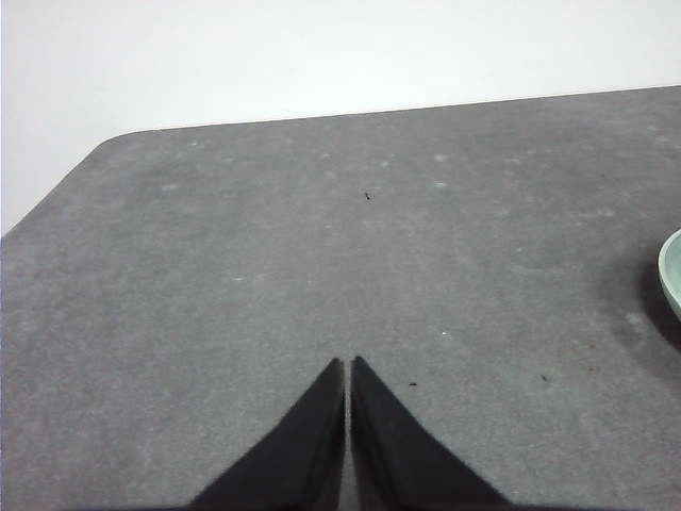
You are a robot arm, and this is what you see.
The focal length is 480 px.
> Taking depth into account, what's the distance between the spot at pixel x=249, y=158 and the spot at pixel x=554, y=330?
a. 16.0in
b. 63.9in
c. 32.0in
a.
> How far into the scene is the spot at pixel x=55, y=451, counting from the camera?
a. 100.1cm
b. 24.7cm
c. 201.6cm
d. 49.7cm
b.
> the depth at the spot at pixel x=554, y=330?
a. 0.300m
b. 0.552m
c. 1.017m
a.
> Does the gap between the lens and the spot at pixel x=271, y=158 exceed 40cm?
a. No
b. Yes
b.
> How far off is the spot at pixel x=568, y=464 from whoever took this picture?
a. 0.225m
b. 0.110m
a.
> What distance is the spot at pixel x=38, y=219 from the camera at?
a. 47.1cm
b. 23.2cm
a.
